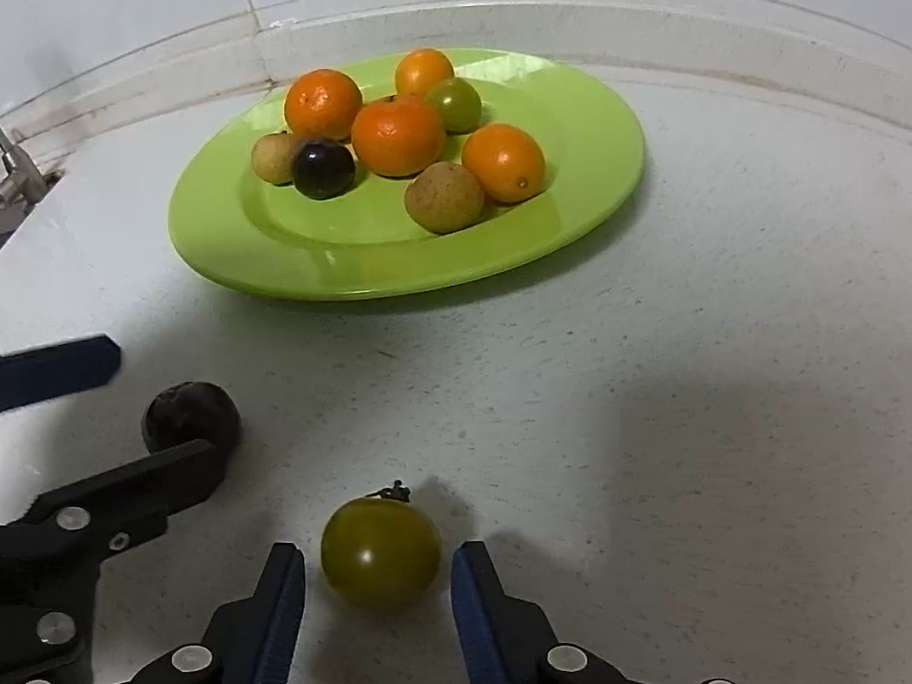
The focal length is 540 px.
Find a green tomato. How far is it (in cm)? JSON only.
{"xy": [381, 562], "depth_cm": 11.1}
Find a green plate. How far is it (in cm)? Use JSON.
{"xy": [595, 161], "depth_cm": 18.3}
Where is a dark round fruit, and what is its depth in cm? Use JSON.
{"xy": [192, 414], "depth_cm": 14.6}
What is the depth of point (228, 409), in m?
0.154
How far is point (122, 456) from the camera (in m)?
0.173
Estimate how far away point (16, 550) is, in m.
0.083
